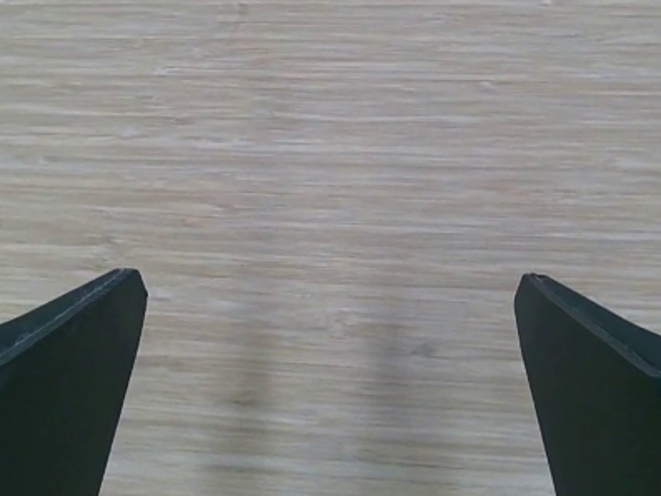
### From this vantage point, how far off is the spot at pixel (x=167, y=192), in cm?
29.0 cm

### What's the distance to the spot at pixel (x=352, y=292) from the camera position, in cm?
26.6 cm

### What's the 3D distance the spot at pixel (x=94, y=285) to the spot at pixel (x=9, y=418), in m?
0.045 m

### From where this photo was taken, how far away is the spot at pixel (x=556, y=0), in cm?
30.9 cm

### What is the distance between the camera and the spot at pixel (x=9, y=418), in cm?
9.3 cm

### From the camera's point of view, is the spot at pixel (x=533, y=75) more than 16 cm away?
Yes

